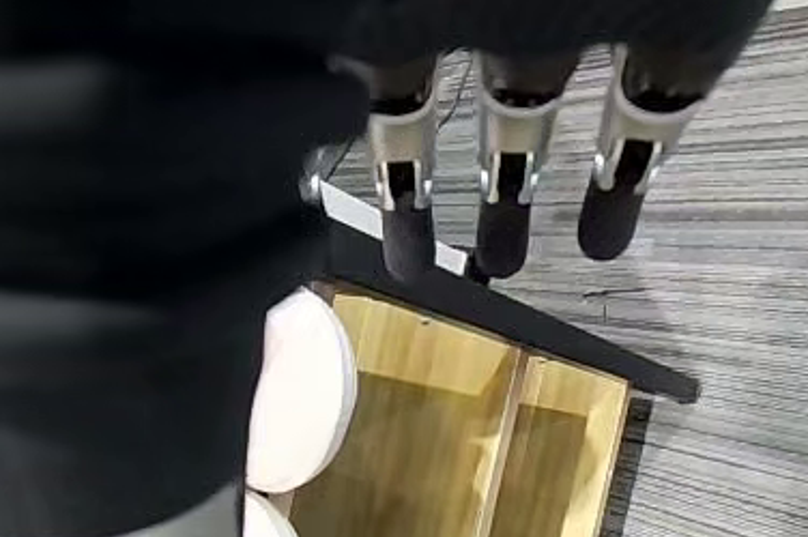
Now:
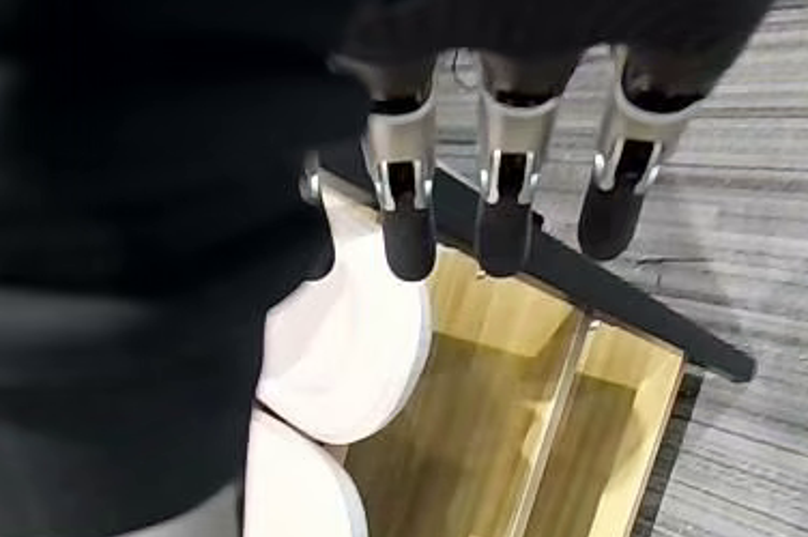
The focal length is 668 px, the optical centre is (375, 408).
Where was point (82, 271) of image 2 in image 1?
on the gripper
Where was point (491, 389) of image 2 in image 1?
[441, 428]
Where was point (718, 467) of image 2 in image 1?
[674, 486]
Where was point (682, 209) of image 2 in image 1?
hidden
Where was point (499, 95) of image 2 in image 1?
on the gripper
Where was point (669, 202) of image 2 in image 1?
hidden
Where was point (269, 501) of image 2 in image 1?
out of view
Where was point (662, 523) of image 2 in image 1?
out of view
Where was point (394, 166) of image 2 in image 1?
on the gripper
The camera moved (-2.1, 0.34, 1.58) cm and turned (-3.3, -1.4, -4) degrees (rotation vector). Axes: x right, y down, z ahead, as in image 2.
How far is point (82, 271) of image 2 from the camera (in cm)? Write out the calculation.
Same point in image 1: it moves with the camera, so can't triangulate
Depth by eye ≈ 4.4 cm
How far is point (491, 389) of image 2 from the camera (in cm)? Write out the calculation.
Same point in image 1: (441, 428)
Lens distortion: small
Without the rotation = (441, 428) rotated by (3.3, 1.4, 4) degrees = (457, 395)
Shift in x = 457 - 491 = -34 px
Pixels from centre = 457 - 375 = 82 px
Depth = (focal length × move right - pixels from centre × move ahead) / shift = (668 × (-2.1) - 82 × 1.58) / (-34) = (-1402.8 - 129.56) / (-34) = -1532.36 / (-34) = 45.1 cm
